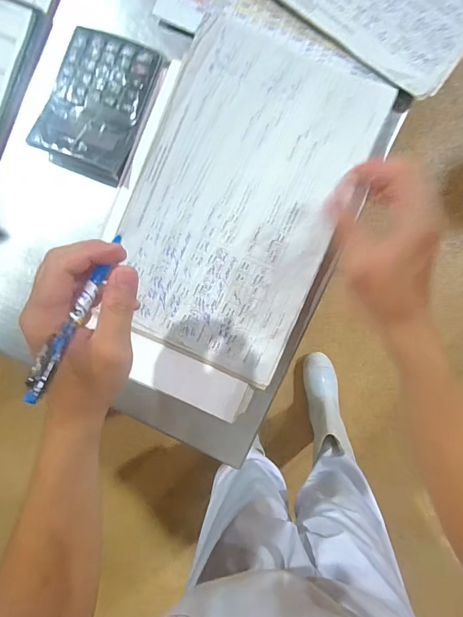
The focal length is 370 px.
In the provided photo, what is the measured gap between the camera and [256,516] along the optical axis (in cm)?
61.4

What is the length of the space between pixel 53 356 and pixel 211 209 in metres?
0.233

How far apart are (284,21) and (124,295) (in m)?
0.354

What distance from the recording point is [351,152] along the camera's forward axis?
38.2 cm

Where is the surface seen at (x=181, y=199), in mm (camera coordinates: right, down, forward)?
(-54, -118, 402)

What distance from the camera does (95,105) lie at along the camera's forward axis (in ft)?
1.314

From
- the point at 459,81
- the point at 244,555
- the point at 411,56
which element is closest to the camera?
the point at 411,56

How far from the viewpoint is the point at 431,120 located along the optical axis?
1.236m

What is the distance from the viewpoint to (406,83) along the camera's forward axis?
0.376m

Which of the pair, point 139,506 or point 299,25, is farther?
point 139,506

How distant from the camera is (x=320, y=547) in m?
0.588

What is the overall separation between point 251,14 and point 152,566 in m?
1.506

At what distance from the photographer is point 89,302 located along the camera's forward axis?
0.260 metres

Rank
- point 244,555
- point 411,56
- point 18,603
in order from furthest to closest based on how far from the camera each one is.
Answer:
point 244,555
point 411,56
point 18,603

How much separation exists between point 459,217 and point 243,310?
3.803 ft

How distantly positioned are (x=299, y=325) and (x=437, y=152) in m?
1.153

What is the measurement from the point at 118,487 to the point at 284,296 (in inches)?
46.51

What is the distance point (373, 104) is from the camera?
1.256 feet

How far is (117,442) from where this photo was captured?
1297 mm

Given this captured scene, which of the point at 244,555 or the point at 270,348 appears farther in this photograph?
the point at 244,555

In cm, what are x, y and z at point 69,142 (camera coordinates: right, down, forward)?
(-17.2, -17.6, 39.5)

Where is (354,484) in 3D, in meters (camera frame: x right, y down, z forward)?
(0.272, 0.392, 0.824)

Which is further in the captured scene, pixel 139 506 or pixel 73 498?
pixel 139 506
